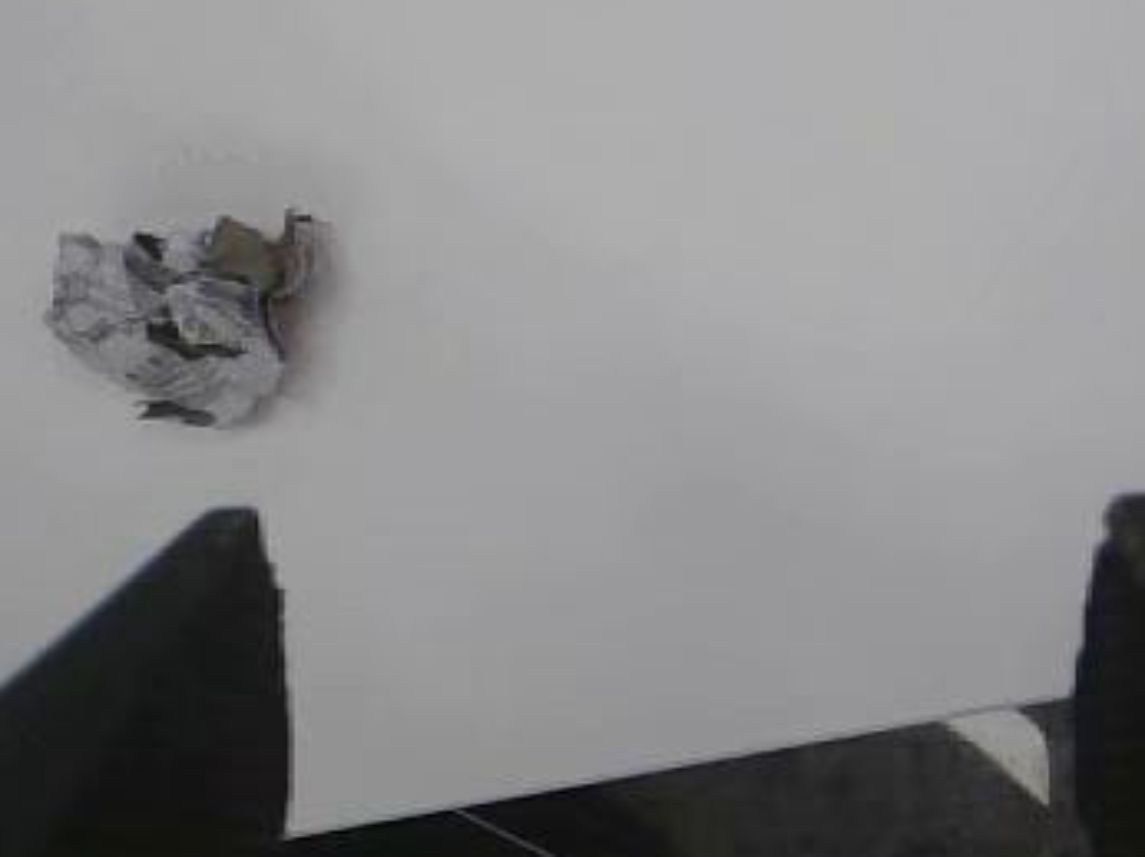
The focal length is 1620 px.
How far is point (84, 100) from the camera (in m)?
0.341
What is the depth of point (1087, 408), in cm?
33.0
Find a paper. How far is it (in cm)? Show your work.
Pixel: (170, 312)
Opposite edges: (47, 319), (286, 319)
Size in pixels = 286 − 47 = 239 px
Real size ≈ 4.5 cm
Distance from the camera = focal length × real size ÷ size in pixels = 1620 × 4.5 ÷ 239 = 30.5 cm
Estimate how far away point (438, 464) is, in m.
0.329
